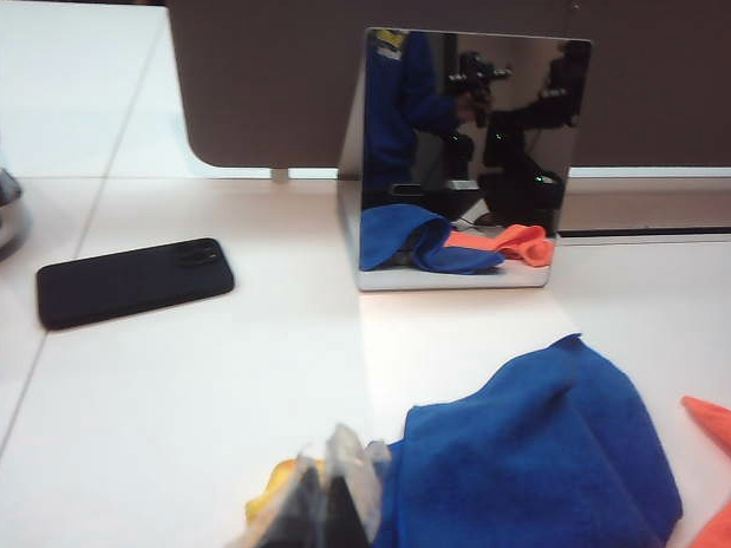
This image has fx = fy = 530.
Of the two, the spot at (17, 460) and the black phone @ (136, 281), which one is farther back?
the black phone @ (136, 281)

Judging from the image, how far is the spot at (128, 497) from the black phone @ (136, 281)?
206mm

From where this photo was taken, how far away is the spot at (128, 497)?
348mm

If I'm looking through this camera, how far away is the spot at (332, 45)?
560mm

